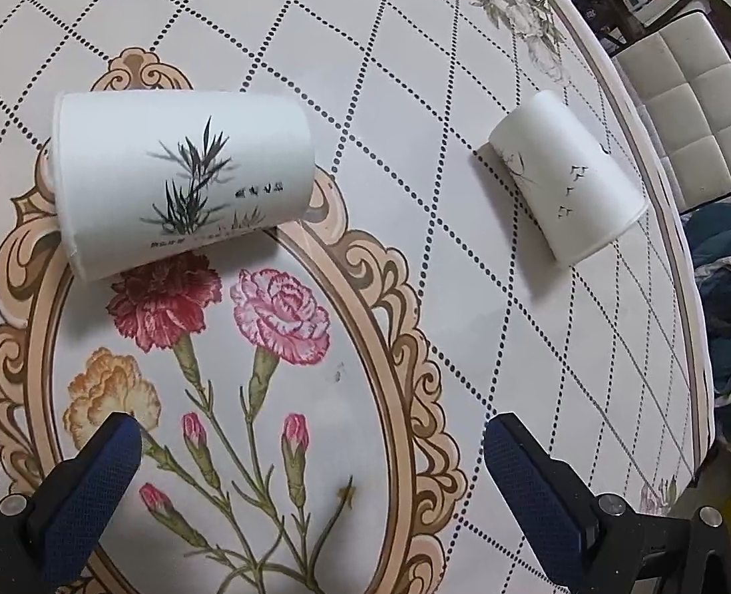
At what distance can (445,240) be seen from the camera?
0.714 feet

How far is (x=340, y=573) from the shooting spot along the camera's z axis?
0.168 m

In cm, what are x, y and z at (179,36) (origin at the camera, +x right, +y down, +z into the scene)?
(-9.8, -14.7, 17.8)

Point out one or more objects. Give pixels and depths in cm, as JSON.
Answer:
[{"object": "glossy printed cloth", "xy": [449, 45], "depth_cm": 25.1}]

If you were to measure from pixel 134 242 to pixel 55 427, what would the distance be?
95 mm

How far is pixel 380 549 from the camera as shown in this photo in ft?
0.584

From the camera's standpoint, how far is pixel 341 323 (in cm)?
18.7

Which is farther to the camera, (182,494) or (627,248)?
(627,248)

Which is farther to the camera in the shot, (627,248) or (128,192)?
(627,248)

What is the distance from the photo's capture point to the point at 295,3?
8.23 inches

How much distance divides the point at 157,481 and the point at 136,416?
3.0cm

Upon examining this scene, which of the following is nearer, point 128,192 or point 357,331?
point 128,192

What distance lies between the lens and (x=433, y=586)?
18.6cm

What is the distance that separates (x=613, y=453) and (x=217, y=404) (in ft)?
0.919

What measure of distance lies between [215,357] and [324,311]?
0.053 metres

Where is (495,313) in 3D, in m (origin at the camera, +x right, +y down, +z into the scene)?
(0.073, 0.009, 0.223)

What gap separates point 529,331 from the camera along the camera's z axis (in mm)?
232

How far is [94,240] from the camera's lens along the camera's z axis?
10.3 centimetres
